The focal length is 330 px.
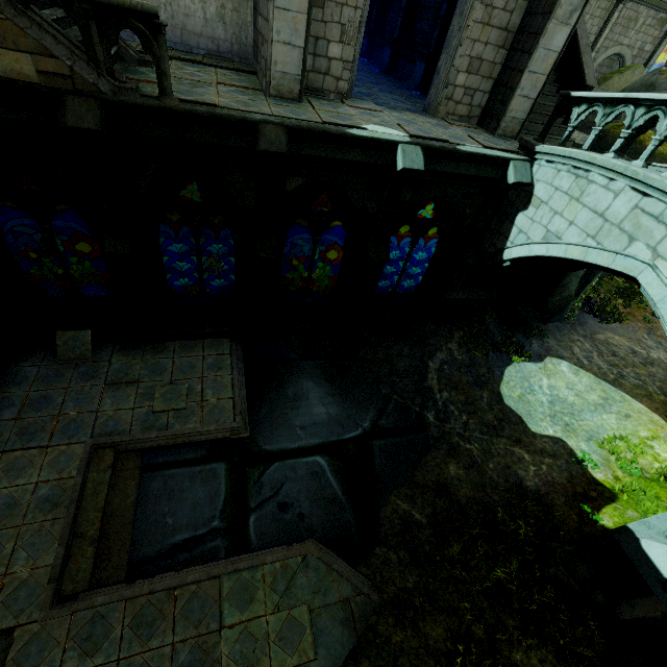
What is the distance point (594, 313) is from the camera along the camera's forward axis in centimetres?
1534

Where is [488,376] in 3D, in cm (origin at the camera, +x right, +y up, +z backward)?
(535, -150, -1153)

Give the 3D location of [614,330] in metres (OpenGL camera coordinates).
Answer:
(12.78, 0.12, -15.18)

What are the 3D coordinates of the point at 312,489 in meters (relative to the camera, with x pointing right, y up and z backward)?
(-0.52, -3.81, -8.16)

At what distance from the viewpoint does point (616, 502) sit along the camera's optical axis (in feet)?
28.1

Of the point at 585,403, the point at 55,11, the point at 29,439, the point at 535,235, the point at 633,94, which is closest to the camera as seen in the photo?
the point at 55,11

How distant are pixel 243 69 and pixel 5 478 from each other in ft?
37.3

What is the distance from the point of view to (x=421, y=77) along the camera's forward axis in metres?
12.4

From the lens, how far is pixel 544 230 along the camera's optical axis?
859 cm

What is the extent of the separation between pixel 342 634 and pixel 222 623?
7.16ft

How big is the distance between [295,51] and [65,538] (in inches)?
434

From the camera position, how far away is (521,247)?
30.3ft

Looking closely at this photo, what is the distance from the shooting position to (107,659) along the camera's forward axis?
17.8ft

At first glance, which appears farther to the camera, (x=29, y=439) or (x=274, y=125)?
(x=29, y=439)

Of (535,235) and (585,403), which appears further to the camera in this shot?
(585,403)

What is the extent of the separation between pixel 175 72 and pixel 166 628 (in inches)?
450

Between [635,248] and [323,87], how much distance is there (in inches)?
325

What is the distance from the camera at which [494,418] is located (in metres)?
10.5

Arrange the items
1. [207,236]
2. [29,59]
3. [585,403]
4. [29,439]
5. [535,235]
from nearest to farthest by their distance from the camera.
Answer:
[29,59] < [29,439] < [535,235] < [585,403] < [207,236]

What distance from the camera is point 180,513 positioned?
728 cm

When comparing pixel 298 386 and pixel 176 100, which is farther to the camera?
pixel 298 386

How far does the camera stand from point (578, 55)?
33.1ft

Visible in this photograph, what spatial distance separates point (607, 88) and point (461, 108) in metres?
24.7
